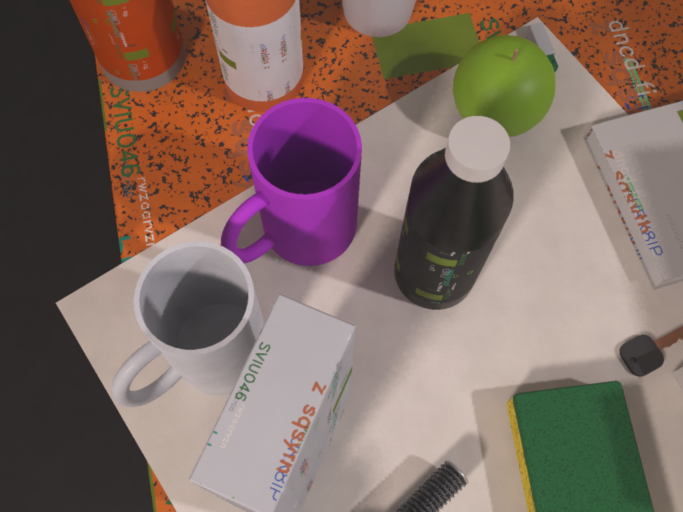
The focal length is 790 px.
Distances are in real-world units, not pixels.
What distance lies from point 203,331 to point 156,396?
60mm

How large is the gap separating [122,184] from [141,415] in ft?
0.559

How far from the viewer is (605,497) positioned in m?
0.475

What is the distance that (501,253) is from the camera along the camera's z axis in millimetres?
559

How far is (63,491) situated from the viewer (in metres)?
1.110

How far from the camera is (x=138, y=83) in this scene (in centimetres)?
59.6

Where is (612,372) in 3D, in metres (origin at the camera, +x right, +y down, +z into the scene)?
(0.181, 0.078, 0.529)

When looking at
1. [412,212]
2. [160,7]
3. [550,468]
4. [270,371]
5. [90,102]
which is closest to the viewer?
[270,371]

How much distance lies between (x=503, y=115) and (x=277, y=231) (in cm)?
17.6

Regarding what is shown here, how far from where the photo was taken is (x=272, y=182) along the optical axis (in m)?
0.546

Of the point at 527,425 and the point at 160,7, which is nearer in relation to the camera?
the point at 527,425

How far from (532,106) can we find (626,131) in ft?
0.270

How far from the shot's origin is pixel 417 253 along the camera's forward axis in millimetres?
470

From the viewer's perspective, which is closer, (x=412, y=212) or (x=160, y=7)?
(x=412, y=212)

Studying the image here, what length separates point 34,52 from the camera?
1.372 meters

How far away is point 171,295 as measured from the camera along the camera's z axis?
48.5 centimetres

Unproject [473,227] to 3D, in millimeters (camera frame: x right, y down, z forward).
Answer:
(70, -15, 419)

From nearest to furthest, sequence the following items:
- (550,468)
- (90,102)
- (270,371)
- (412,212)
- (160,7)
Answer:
(270,371), (412,212), (550,468), (160,7), (90,102)

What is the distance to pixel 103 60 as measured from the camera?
1.897 feet

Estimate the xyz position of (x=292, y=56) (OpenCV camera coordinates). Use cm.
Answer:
(-3.5, -14.0, 55.6)

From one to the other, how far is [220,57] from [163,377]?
228mm

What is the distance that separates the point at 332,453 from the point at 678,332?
247 mm

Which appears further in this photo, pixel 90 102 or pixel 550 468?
pixel 90 102
